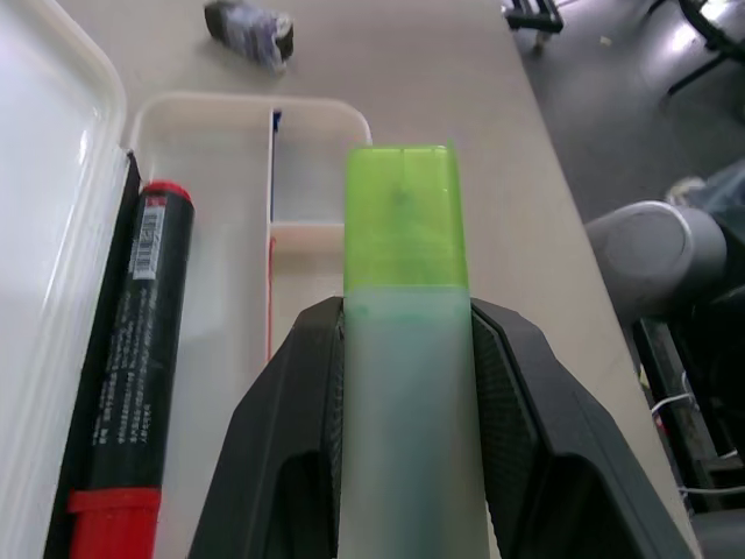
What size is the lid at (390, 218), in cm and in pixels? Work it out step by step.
True span ≈ 2.4 cm
Endpoints: (344, 220), (461, 215)
Apparent span = √((461 − 344)² + (220 − 215)²) = 117 px
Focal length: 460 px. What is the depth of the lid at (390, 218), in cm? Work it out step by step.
Distance from the camera = focal length × true span / apparent span = 460 × 2.4 / 117 = 9.4 cm
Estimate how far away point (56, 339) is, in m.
0.13
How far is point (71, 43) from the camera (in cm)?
15.6
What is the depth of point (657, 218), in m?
0.34
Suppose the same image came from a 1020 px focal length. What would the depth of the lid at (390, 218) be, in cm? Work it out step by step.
Distance from the camera = focal length × true span / apparent span = 1020 × 2.4 / 117 = 20.9 cm
